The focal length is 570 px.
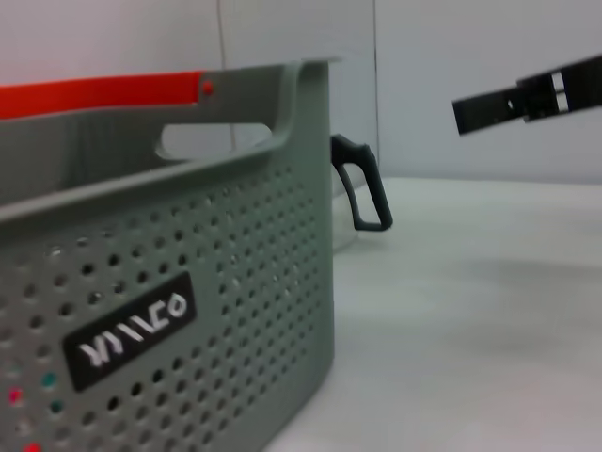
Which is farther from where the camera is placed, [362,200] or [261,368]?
[362,200]

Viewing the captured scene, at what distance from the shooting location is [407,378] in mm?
353

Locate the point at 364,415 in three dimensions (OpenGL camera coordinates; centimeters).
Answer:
(3.9, -10.3, -32.0)

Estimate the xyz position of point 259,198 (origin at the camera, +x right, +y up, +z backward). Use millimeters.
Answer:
(-16, 15, -263)

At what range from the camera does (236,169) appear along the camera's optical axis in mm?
245

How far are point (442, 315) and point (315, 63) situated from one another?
0.764 ft

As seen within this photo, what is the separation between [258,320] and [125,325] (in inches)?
3.16

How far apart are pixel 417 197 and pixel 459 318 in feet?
1.300

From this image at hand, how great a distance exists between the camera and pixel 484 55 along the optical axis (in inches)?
33.10

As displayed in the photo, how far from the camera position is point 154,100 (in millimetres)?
427

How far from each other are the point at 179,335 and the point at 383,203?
0.376 m

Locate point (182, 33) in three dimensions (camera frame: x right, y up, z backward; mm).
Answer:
(-109, 193, -565)

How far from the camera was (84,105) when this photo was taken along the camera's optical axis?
45.0 centimetres

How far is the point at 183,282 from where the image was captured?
225mm

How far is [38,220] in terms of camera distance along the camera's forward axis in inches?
6.76

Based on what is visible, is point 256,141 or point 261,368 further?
point 256,141

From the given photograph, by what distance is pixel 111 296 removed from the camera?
0.647ft

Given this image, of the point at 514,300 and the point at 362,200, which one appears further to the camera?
the point at 362,200

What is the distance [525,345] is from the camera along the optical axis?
1.255 ft

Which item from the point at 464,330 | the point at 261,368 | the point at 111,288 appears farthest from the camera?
the point at 464,330

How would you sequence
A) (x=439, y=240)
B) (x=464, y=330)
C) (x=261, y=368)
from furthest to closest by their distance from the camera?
(x=439, y=240) > (x=464, y=330) > (x=261, y=368)

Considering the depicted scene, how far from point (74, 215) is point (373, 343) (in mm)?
265

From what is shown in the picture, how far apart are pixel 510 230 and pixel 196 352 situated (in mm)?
478
